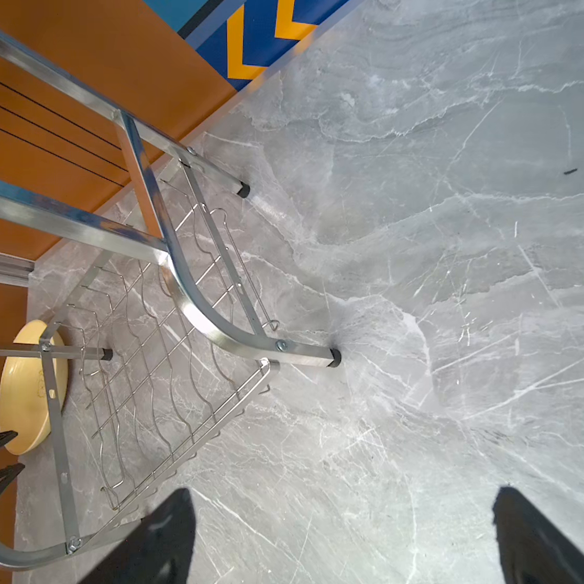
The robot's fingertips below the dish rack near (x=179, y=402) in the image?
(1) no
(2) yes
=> 2
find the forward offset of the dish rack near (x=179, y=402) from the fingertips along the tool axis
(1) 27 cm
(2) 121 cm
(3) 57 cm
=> 1
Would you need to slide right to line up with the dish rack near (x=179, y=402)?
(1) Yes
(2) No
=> 2
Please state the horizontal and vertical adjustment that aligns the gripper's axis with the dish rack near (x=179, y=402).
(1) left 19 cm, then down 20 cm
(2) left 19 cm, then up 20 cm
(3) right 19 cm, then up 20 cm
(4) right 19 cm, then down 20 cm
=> 1
